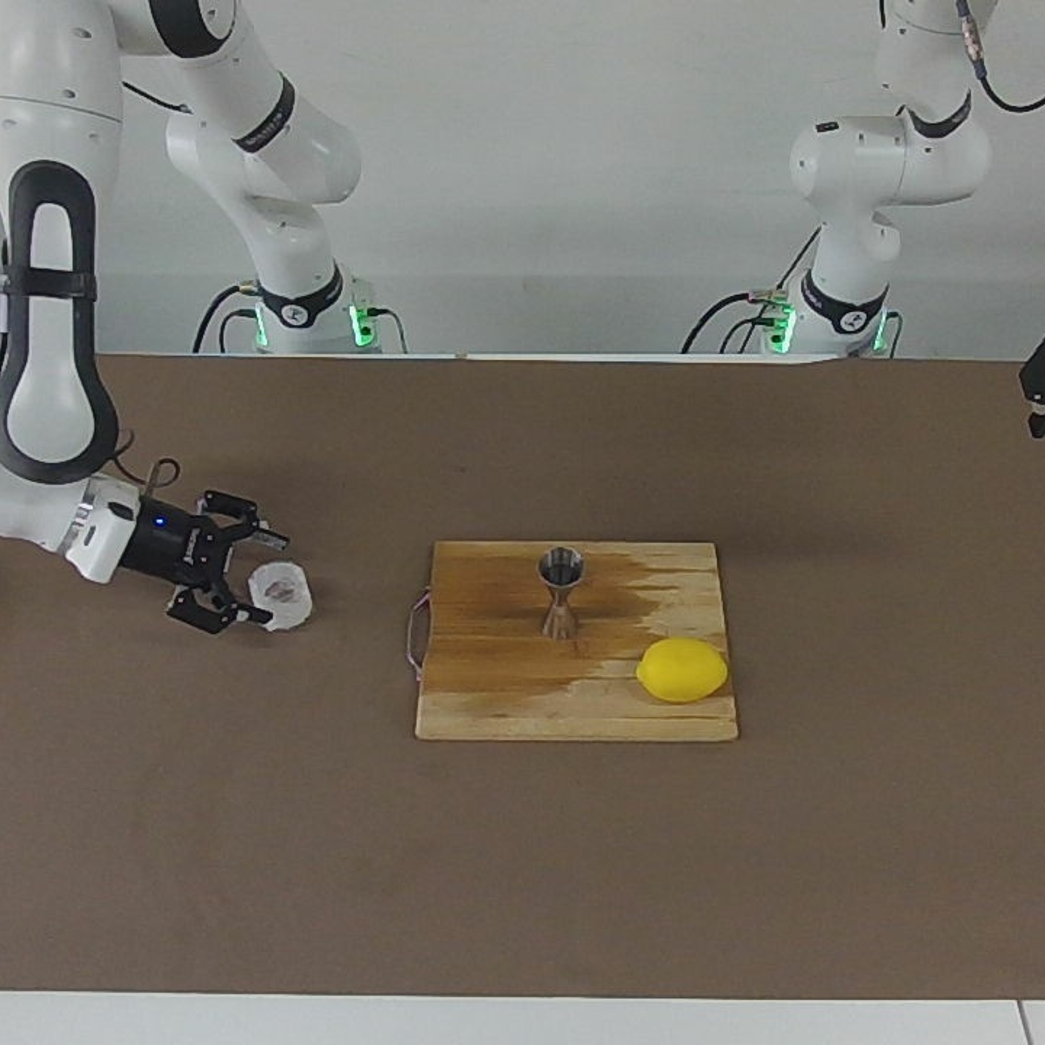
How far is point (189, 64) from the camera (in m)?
0.95
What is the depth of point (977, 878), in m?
0.84
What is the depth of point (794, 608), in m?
1.01
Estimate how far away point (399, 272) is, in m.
1.90
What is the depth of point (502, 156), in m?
1.69
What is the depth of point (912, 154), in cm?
110.9
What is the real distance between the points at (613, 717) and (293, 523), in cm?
45.4
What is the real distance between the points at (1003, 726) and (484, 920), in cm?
56.5
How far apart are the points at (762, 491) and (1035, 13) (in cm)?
104.8
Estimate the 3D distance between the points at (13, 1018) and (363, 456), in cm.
67.0
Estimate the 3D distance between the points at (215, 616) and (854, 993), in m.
0.69
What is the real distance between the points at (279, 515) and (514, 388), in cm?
35.6
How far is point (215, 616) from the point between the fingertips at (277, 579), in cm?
9.3
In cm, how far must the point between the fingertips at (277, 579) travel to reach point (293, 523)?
11.4
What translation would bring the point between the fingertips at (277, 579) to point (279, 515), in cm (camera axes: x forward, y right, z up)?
10.3, -3.0, 7.1
